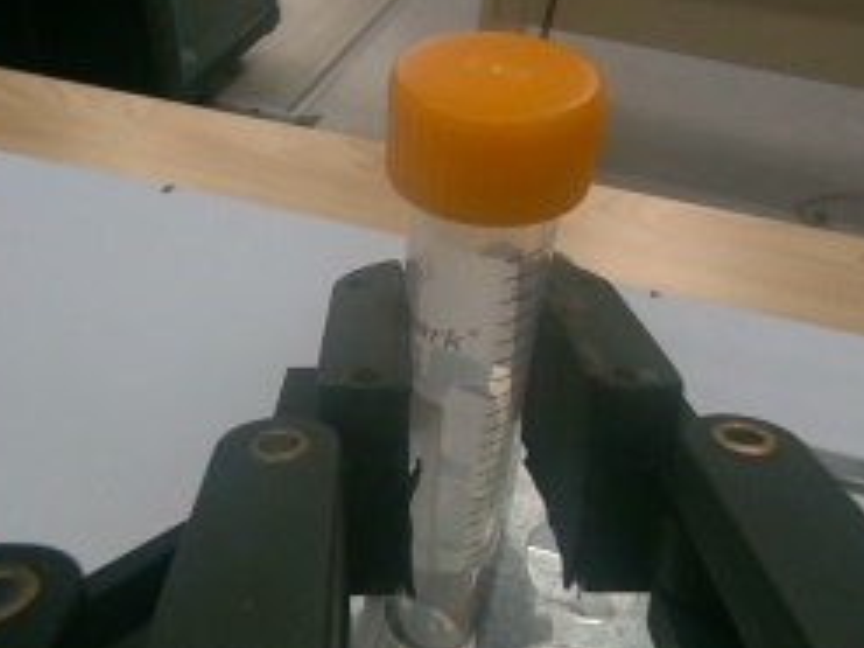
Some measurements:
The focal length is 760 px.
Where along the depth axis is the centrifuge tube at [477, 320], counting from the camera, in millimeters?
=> The depth is 76 millimeters.
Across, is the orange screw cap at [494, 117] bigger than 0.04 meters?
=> no
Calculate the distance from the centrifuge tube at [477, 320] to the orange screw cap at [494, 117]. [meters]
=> Somewhere around 0.022 meters.
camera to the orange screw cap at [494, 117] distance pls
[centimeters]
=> Roughly 6.0 centimeters from the viewpoint.
